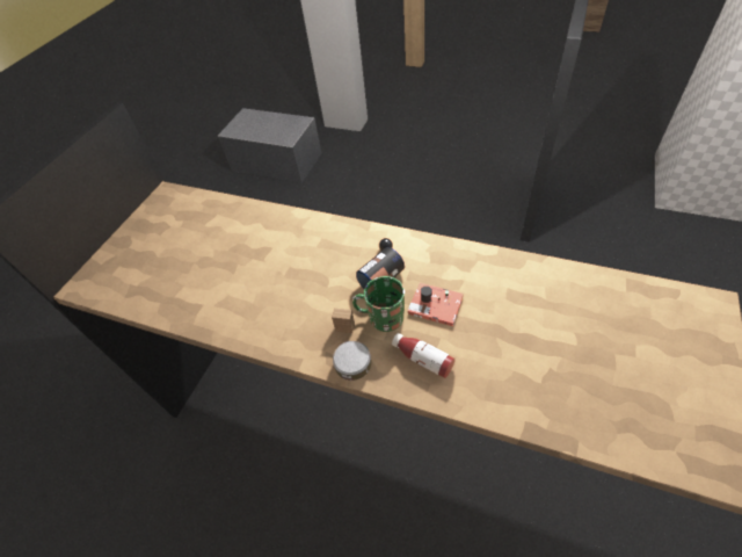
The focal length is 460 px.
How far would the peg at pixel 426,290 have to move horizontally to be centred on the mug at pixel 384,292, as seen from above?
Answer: 10.6 centimeters
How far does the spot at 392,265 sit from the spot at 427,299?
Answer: 12.2 centimeters
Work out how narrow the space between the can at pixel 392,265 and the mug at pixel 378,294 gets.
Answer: 1.6 centimeters
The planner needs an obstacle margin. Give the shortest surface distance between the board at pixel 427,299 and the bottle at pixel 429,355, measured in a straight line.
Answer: 7.6 centimeters
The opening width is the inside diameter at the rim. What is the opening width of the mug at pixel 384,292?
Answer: 8.7 centimeters
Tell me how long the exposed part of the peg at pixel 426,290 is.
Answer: 3.2 centimeters
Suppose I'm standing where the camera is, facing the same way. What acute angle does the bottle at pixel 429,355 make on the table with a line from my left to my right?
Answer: 34°
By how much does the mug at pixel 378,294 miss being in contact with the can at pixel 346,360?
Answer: 6.1 centimeters
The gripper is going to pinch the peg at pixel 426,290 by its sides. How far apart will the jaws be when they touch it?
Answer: 2.9 centimeters
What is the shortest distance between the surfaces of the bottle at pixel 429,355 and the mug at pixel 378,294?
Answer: 2.8 centimeters
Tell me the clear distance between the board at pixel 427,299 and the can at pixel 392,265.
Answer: 5.3 centimeters
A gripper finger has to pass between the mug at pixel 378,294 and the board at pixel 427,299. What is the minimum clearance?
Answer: 0.9 centimeters
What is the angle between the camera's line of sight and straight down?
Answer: 39°
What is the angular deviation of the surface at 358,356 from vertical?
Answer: 90°
